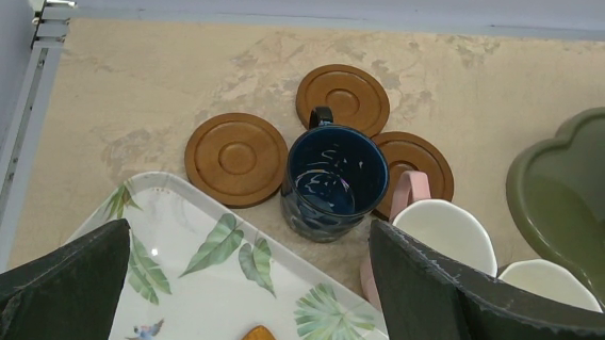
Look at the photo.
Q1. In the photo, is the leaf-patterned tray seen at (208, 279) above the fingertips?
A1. no

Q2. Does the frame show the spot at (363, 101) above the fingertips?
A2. yes

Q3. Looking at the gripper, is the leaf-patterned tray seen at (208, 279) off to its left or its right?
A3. left

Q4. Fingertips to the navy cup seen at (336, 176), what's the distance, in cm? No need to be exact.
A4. approximately 28 centimetres

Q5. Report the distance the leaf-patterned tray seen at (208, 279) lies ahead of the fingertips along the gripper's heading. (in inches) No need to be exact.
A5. approximately 4 inches

